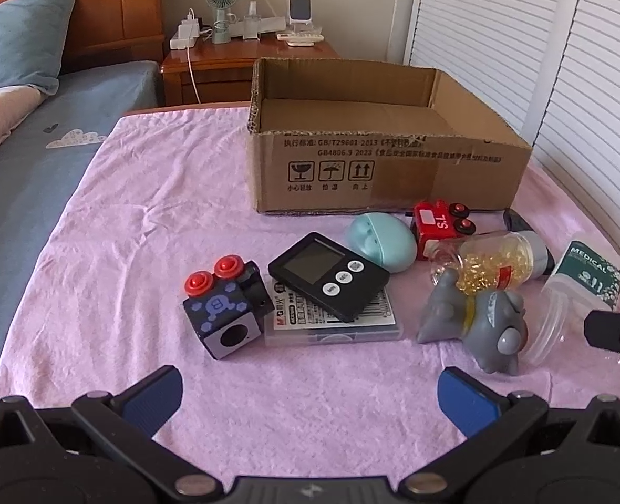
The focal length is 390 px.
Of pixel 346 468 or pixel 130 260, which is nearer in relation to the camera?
pixel 346 468

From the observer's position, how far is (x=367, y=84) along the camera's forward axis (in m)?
0.49

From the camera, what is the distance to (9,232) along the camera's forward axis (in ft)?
1.38

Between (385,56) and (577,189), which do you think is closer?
(577,189)

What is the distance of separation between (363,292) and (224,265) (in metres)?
0.09

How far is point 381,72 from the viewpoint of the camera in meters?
0.48

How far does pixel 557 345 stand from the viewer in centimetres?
24.1

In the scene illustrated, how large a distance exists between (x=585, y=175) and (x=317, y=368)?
61.6 cm

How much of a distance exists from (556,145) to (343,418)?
681mm

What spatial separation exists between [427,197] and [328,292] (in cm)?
14.8

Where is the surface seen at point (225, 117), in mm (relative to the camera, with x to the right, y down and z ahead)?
(-108, -173, 473)

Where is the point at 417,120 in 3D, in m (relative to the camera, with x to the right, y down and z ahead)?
(0.140, -0.174, 0.481)

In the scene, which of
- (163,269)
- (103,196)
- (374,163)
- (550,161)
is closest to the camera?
(163,269)

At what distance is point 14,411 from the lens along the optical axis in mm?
69

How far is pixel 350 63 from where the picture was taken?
1.549 feet

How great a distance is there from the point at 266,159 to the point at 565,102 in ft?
2.01

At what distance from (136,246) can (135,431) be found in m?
0.25

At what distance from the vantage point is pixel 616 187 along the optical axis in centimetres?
48.6

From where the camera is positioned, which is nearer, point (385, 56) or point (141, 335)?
point (141, 335)

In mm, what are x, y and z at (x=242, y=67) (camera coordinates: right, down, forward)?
(-170, -469, 908)

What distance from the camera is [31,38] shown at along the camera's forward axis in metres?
0.70

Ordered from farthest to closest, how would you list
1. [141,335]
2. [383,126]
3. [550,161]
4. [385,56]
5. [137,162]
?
[385,56], [550,161], [383,126], [137,162], [141,335]

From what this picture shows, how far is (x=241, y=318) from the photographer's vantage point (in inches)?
8.38
